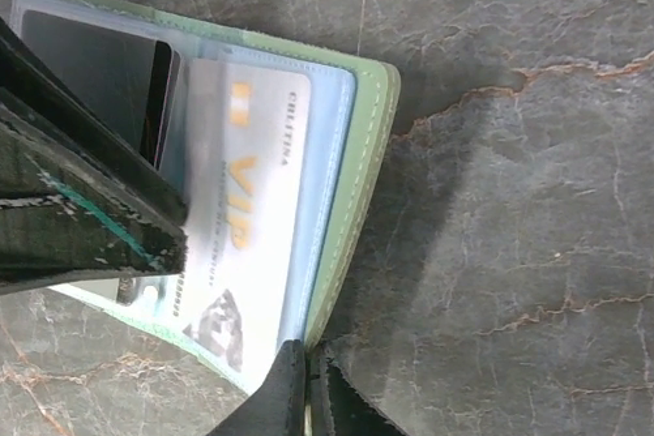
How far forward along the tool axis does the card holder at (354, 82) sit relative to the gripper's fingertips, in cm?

Roughly 4.1 centimetres

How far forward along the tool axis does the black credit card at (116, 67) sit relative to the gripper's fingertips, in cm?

Roughly 8.0 centimetres

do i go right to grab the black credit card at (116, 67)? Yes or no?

No

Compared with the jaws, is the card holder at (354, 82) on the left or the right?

Right

